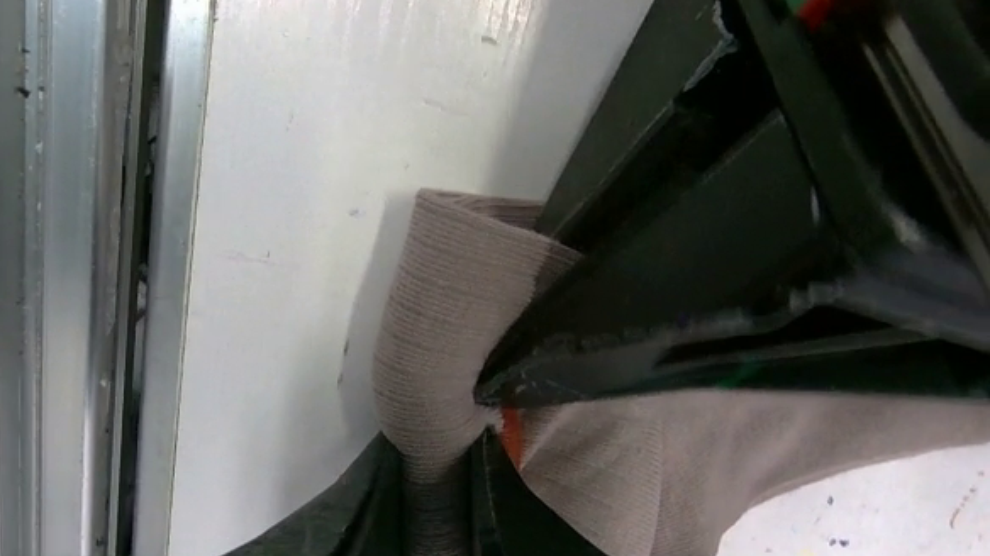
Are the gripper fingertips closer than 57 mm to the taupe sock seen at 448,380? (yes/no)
yes
